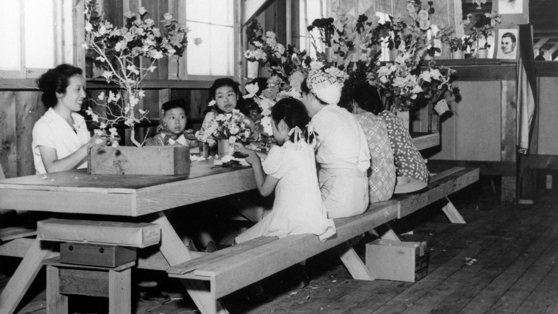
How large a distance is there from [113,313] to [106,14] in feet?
9.65

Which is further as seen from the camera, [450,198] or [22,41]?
[450,198]

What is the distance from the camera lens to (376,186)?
172 inches

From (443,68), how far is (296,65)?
220 cm

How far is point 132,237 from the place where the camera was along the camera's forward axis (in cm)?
276

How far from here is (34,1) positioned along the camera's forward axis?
176 inches

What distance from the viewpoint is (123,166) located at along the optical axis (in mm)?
3131

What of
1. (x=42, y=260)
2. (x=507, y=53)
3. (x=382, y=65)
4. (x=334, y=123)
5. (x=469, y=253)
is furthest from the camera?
(x=507, y=53)

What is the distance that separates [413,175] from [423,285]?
125 cm

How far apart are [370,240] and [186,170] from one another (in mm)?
2288

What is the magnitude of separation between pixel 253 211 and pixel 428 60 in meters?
3.71

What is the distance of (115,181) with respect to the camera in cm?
290

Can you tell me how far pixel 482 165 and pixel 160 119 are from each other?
11.7 ft

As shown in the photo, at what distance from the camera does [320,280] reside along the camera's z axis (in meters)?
3.97

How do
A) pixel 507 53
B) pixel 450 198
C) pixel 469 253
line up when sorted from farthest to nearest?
pixel 507 53 → pixel 450 198 → pixel 469 253

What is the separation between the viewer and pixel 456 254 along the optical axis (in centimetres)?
462

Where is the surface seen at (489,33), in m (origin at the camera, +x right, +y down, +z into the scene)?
(2.33, -1.37, 7.35)

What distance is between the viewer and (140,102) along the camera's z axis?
5.54 m

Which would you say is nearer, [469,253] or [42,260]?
[42,260]

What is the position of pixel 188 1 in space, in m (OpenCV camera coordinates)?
(-0.83, -1.42, 6.09)

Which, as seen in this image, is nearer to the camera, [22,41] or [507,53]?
[22,41]

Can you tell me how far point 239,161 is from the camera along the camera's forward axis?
11.9 ft

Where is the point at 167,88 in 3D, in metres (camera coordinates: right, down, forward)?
(-0.97, -0.60, 5.78)
